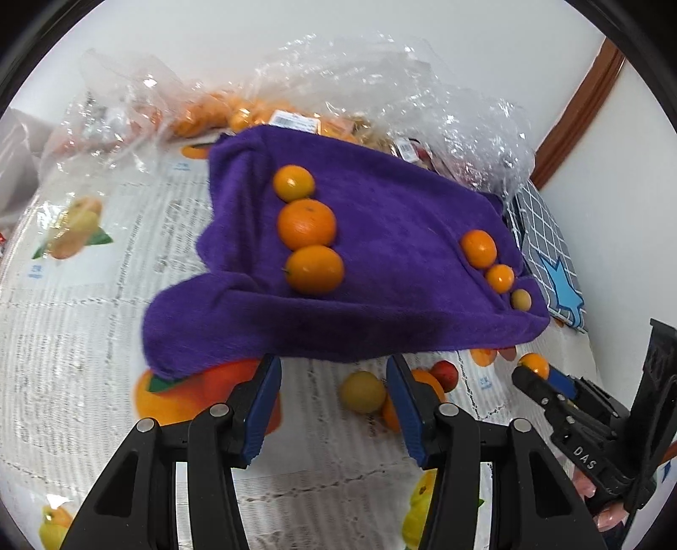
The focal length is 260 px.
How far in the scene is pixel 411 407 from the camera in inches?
3.20

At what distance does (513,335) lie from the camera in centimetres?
20.1

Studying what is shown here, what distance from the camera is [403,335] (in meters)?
0.158

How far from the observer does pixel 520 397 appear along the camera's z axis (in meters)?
0.193

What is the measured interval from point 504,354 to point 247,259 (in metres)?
0.248

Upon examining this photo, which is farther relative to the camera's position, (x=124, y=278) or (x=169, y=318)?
(x=124, y=278)

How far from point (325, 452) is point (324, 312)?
7.9 cm

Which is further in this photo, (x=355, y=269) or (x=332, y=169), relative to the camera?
(x=332, y=169)

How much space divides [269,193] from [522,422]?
0.231 m

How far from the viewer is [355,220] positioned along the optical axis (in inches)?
8.99

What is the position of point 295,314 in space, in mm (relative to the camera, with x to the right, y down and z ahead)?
(-19, 10, 127)

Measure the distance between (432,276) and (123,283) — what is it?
247 millimetres

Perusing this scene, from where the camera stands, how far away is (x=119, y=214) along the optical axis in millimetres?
152

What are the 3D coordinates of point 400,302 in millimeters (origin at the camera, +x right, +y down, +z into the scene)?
(51, 7, 196)

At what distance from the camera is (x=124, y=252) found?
0.140m

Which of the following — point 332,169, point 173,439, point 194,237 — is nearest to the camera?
point 173,439

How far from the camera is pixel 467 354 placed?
198 millimetres

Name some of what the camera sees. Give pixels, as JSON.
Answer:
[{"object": "fruit-print tablecloth", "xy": [85, 339]}]
